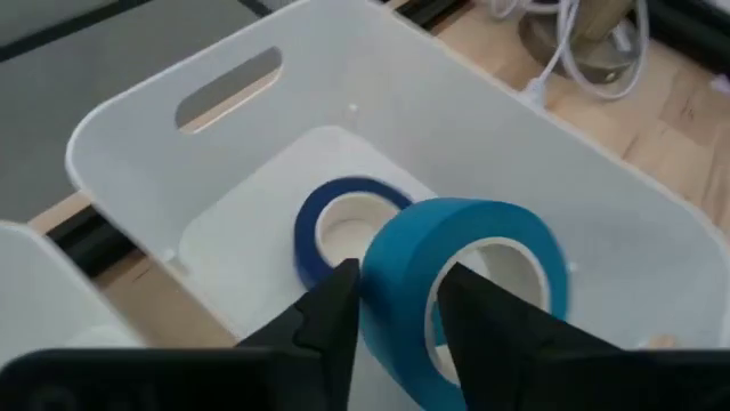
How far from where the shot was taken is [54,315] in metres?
0.123

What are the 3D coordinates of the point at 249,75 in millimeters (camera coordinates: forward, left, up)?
(166, 53, 60)

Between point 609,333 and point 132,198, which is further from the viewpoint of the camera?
point 609,333

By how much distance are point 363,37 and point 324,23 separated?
0.019 metres

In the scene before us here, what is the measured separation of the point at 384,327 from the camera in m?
0.093

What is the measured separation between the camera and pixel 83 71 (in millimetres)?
1238

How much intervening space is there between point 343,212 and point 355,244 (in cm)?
1.6

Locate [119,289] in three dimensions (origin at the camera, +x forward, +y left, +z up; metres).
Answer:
(0.163, 0.111, -0.036)

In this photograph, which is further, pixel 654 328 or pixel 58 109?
pixel 58 109

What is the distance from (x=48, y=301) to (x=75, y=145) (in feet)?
0.167

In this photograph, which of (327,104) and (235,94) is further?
(327,104)

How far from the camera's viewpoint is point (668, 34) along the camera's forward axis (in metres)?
0.338

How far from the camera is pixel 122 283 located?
165 mm

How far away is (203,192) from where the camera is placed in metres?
0.172

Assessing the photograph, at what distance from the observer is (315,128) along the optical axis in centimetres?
21.6

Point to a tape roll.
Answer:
(473, 268)

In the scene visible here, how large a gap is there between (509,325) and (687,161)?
0.981 ft

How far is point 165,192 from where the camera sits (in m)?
0.147
